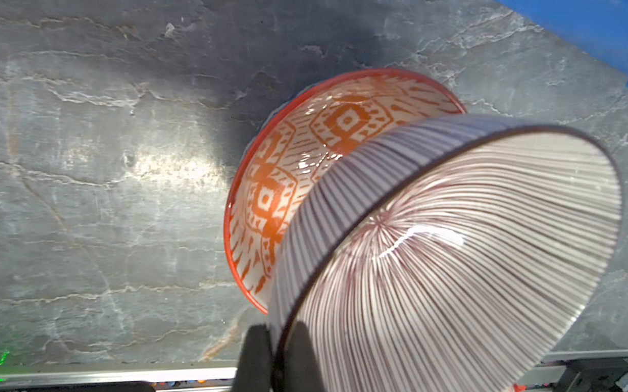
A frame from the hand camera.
direct distance the spot at x=505, y=284–the pink-striped bowl near x=452, y=272	2 centimeters
the spot at x=483, y=182 camera distance	13 centimeters
line length the spot at x=141, y=221 to the spot at x=322, y=340	11 centimeters
front-most of the spot at x=141, y=221, the spot at x=139, y=63	The spot at x=139, y=63
the pink-striped bowl near x=452, y=272 z distance from camera	16 centimeters
d(the spot at x=139, y=63, the spot at x=483, y=182)	15 centimeters
the spot at x=505, y=284 range from camera	15 centimeters
sensor-to-spot at x=322, y=340 distance	14 centimeters
